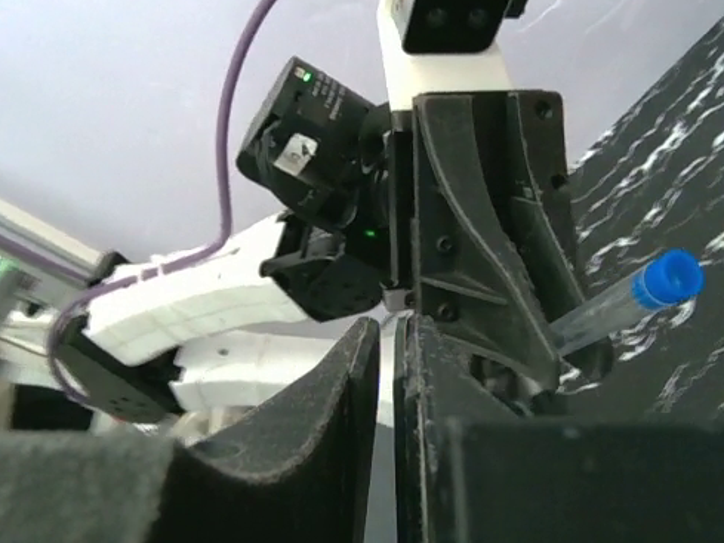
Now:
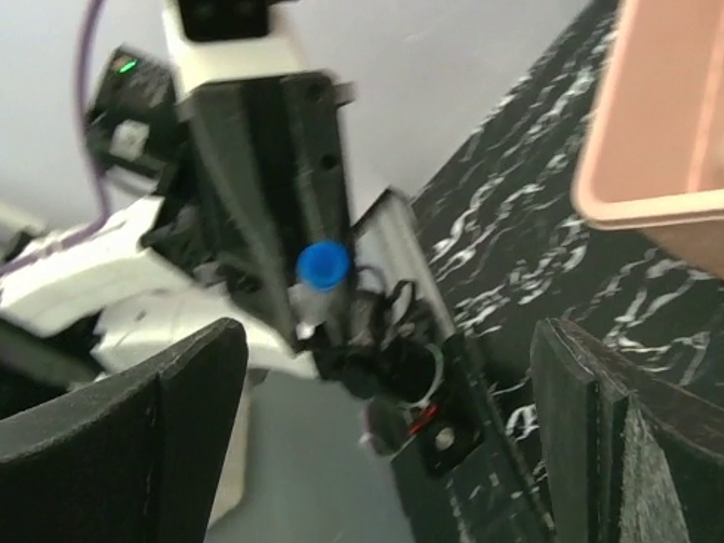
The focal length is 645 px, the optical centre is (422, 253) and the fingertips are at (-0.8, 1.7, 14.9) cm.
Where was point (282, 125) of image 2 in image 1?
[503, 141]
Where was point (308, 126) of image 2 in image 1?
[534, 144]
